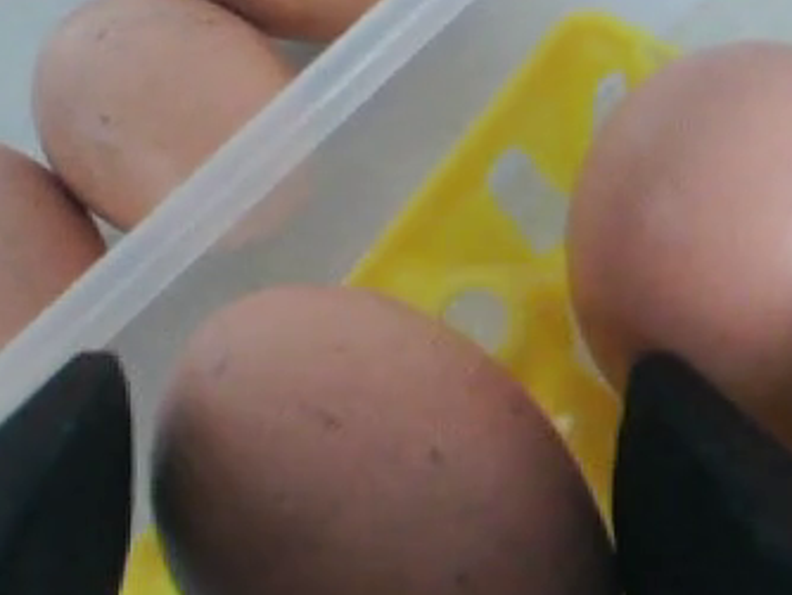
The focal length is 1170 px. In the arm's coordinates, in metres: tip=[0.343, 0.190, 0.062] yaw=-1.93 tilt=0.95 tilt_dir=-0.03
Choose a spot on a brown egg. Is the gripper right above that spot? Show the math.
Brown egg: at (378, 517)
Going straight down, the gripper lands at: (380, 434)
Offset right in the picture ≈ 0.008 m
Offset up in the picture ≈ -0.012 m
Picture right, in the arm's axes = (cos(yaw), sin(yaw)) = (cos(-1.93), sin(-1.93)) = (-0.352, -0.936)
Picture up, in the arm's axes = (-sin(yaw), cos(yaw)) = (0.936, -0.352)
Move = offset right × picture right + offset up × picture up = 0.008 × (-0.352, -0.936) + (-0.012) × (0.936, -0.352) = (-0.014, -0.003) m
New position = tip + move = (0.343, 0.190) + (-0.014, -0.003) = (0.329, 0.187) m
Length of the move = √((-0.014)² + (-0.003)²) = 0.014 m
Lined up (within 0.02 m)? 0.014 < 0.02, so yes
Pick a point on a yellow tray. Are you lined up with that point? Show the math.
Yellow tray: at (508, 197)
Going straight down, the gripper lands at: (380, 434)
Offset right in the picture ≈ 0.002 m
Offset up in the picture ≈ 0.045 m
Picture right, in the arm's axes = (cos(yaw), sin(yaw)) = (cos(-1.93), sin(-1.93)) = (-0.352, -0.936)
Picture up, in the arm's axes = (-sin(yaw), cos(yaw)) = (0.936, -0.352)
Move = offset right × picture right + offset up × picture up = 0.002 × (-0.352, -0.936) + 0.045 × (0.936, -0.352) = (0.041, -0.018) m
New position = tip + move = (0.343, 0.190) + (0.041, -0.018) = (0.384, 0.172) m
Length of the move = √(0.041² + (-0.018)²) = 0.045 m
Lined up (within 0.02 m)? 0.045 ≥ 0.02, so no
